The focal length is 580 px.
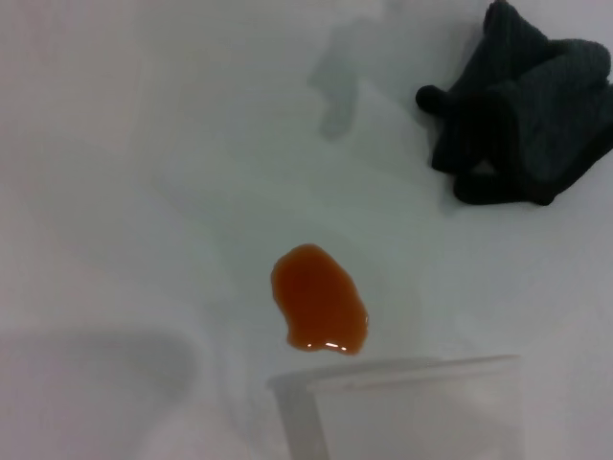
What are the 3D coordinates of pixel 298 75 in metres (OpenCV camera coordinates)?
(-0.001, -0.077, 0.287)

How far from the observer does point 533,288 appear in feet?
0.90

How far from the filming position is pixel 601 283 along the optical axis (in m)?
0.28

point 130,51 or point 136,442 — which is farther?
point 130,51

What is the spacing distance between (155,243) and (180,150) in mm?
45

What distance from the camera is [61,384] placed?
21.4 centimetres

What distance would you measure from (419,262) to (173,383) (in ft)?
0.39

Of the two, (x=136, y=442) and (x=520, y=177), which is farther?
(x=520, y=177)

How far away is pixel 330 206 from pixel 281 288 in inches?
1.82

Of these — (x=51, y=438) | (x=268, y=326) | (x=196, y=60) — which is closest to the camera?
(x=51, y=438)

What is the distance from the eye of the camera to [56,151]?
24.5 centimetres

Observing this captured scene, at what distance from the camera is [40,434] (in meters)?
0.21

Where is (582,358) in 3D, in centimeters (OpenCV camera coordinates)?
(12.8, 5.7, 26.7)

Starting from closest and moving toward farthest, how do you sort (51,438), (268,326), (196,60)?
(51,438)
(268,326)
(196,60)

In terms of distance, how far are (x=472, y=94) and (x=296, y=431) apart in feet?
0.55

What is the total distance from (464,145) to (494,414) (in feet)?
0.40

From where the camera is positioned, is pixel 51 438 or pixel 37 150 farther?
pixel 37 150

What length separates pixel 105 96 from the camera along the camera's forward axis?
259mm

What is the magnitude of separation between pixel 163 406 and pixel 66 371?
0.04 meters

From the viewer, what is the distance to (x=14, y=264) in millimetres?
225

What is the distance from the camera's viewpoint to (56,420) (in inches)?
8.24

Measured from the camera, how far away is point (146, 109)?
0.26 meters

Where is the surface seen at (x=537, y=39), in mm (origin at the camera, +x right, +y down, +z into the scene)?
(120, -97, 297)
